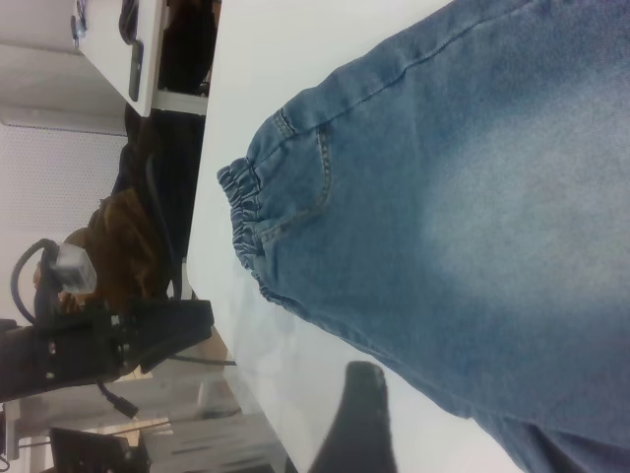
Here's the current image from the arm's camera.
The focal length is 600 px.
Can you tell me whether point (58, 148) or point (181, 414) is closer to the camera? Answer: point (181, 414)
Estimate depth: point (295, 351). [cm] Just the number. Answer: 53
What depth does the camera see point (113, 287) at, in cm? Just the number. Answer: 194
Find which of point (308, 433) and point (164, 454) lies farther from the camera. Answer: point (164, 454)
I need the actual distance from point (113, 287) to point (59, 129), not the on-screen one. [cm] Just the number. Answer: 142
